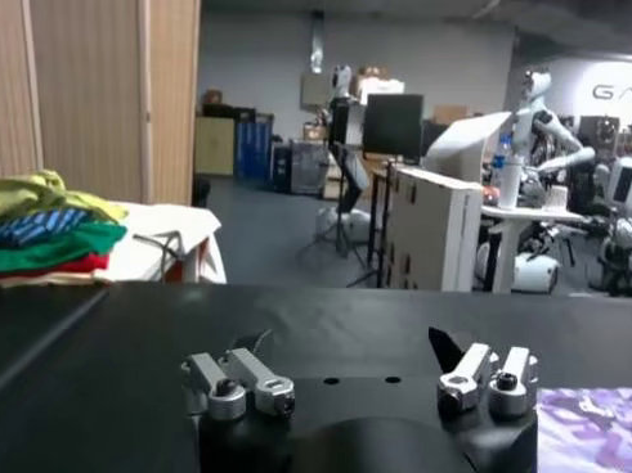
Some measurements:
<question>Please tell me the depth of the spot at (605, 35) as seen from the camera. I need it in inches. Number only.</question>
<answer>227.6</answer>
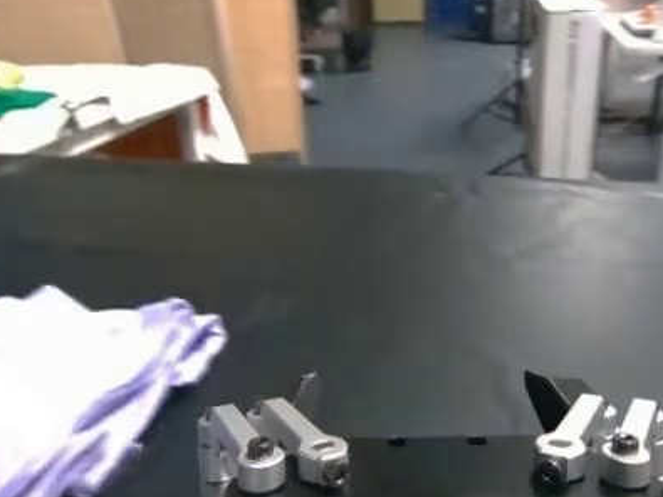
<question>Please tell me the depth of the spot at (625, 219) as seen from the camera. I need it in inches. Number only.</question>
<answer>18.0</answer>
